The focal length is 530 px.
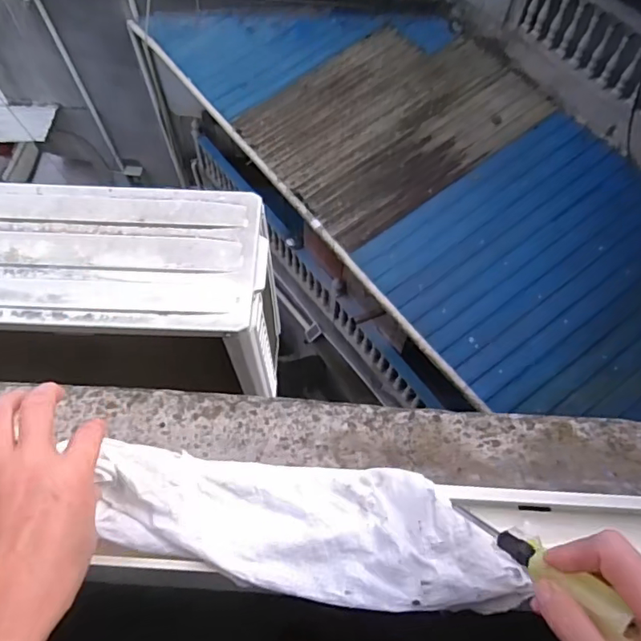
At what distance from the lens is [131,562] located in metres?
0.419

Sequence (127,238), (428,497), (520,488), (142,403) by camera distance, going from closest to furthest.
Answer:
(428,497) < (520,488) < (142,403) < (127,238)

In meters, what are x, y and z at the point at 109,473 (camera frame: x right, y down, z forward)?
(-0.176, 0.128, 0.441)

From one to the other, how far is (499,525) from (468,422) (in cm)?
10.9

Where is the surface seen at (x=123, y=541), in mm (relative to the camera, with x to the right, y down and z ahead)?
(-157, 176, 422)

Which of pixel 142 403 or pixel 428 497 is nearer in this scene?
pixel 428 497

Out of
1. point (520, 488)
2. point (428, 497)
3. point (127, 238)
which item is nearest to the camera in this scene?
point (428, 497)

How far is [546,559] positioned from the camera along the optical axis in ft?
1.060

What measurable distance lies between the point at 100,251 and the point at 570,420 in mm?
688

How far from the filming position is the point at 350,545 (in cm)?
42.4

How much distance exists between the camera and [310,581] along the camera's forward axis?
0.416 metres

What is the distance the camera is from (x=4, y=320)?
772 mm

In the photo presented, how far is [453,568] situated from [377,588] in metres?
0.061

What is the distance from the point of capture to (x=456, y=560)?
1.321ft

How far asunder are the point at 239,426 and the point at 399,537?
185 millimetres

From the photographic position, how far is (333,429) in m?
0.519

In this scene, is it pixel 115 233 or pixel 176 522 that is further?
pixel 115 233

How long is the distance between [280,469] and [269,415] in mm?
69

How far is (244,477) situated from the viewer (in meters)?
0.461

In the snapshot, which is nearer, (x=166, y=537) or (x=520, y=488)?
(x=166, y=537)

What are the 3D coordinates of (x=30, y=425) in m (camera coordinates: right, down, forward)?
(-0.180, 0.065, 0.327)

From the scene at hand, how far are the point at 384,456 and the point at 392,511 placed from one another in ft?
0.233

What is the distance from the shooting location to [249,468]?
0.468m
